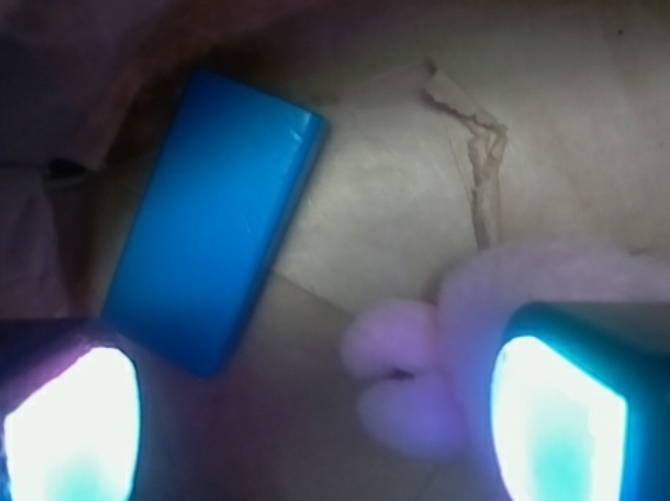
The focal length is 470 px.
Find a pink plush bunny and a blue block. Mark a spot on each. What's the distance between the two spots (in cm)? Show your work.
Pink plush bunny: pixel (471, 313), depth ≈ 8.7 cm
Blue block: pixel (217, 218), depth ≈ 10.5 cm
Gap in the image plane ≈ 5.4 cm
Depth gap = 10.5 − 8.7 = 1.8 cm
Distance = √(gap in the image plane² + depth gap²) = √(5.4² + 1.8²) = 5.7 cm
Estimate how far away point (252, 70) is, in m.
0.117
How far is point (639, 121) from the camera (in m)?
0.100
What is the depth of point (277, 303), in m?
0.118
